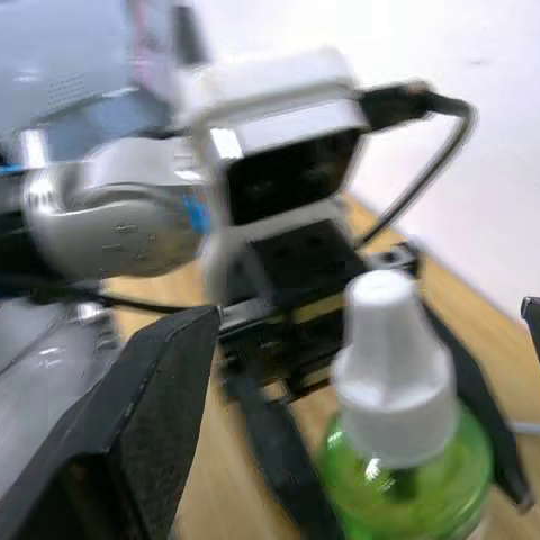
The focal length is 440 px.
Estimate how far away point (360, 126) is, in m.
0.124
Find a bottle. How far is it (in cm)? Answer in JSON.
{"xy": [405, 461], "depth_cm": 10.7}
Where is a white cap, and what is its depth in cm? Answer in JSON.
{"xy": [393, 376], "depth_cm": 9.7}
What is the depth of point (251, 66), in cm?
11.5
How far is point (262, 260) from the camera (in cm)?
14.9
